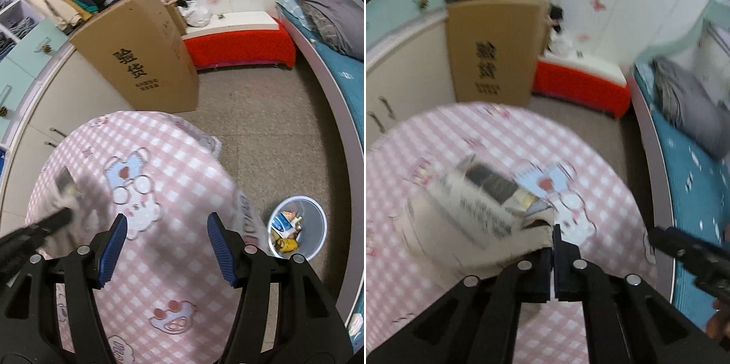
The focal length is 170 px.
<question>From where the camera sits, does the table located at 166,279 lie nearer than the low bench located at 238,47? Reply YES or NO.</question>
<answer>YES.</answer>
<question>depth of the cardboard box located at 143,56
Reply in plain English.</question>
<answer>From the viewpoint of this photo, the cardboard box located at 143,56 is 696 millimeters away.</answer>
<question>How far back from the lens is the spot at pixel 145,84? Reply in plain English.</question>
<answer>By my estimate, the spot at pixel 145,84 is 913 millimeters from the camera.</answer>
